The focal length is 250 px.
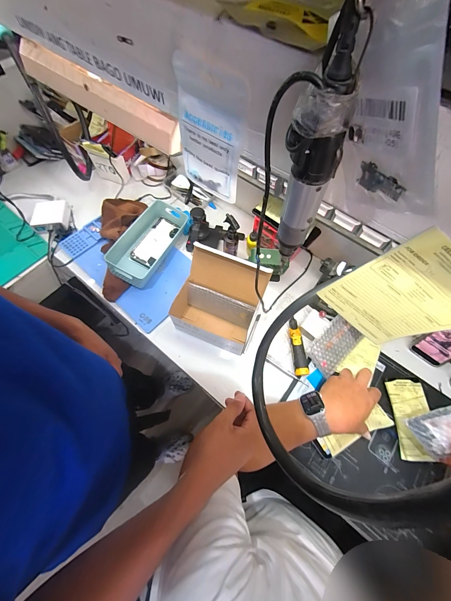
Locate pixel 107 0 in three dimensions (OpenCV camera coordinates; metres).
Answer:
(-0.105, -0.271, 0.220)

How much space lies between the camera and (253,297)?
551mm

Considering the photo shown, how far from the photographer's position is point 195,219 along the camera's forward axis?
644 mm

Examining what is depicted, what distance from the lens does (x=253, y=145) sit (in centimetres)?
23.7

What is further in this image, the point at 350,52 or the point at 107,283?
the point at 107,283

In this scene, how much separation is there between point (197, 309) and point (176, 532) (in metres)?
0.419

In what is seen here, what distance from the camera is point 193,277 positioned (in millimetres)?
572

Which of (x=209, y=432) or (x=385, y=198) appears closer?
(x=385, y=198)

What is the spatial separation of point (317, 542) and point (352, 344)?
405 mm

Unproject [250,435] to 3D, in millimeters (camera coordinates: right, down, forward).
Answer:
(37, 197, 375)

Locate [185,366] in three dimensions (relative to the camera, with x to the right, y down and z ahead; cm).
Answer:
(-9.1, 15.1, 59.1)

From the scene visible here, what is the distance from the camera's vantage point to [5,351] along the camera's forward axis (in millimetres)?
219

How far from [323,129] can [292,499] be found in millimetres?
760

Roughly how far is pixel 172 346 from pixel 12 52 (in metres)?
0.711

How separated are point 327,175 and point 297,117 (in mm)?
49

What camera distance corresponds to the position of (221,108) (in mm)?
227

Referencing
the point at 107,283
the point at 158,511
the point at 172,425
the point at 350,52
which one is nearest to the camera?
the point at 350,52

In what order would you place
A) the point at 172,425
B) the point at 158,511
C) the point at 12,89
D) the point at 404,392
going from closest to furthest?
the point at 158,511 → the point at 404,392 → the point at 12,89 → the point at 172,425

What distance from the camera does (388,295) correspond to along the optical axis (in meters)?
0.258

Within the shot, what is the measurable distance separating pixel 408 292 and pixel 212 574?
38.6 centimetres

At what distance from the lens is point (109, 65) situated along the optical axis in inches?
11.04

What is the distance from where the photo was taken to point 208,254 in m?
0.530

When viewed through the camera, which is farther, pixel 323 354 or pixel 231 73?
pixel 323 354
